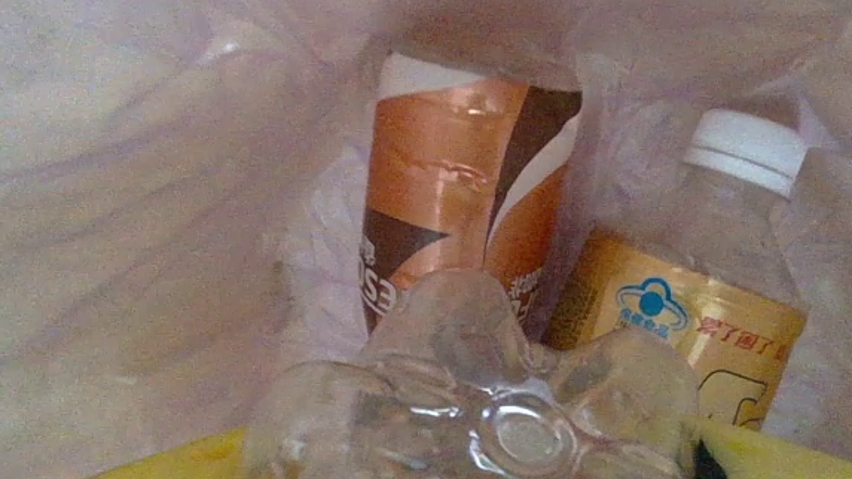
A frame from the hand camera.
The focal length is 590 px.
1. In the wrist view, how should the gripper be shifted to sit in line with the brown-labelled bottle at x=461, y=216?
To aim the arm at the brown-labelled bottle at x=461, y=216, jog it 4 mm to the left and 8 mm up.
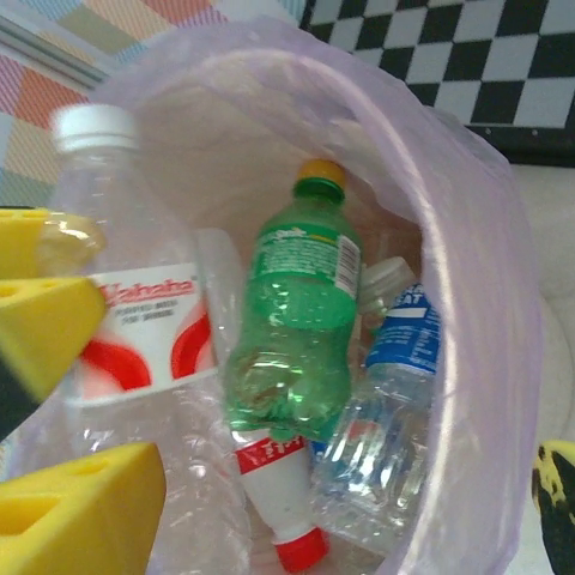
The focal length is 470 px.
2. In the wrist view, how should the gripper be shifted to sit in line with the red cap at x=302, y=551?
To aim the arm at the red cap at x=302, y=551, jog it 23 mm to the left and 175 mm down.
